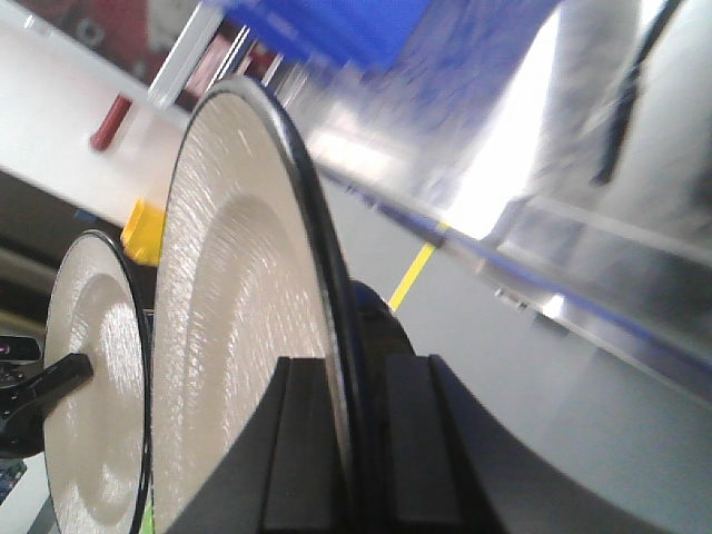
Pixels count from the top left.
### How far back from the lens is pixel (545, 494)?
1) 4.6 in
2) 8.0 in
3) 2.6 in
3)

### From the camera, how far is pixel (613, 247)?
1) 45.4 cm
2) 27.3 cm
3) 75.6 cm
2)

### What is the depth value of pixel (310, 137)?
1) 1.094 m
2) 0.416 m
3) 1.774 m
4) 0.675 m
4)

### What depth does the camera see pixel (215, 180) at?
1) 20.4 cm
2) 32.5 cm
1)

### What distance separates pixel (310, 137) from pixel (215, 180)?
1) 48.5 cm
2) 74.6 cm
1)

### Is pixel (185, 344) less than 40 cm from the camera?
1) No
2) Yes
2)

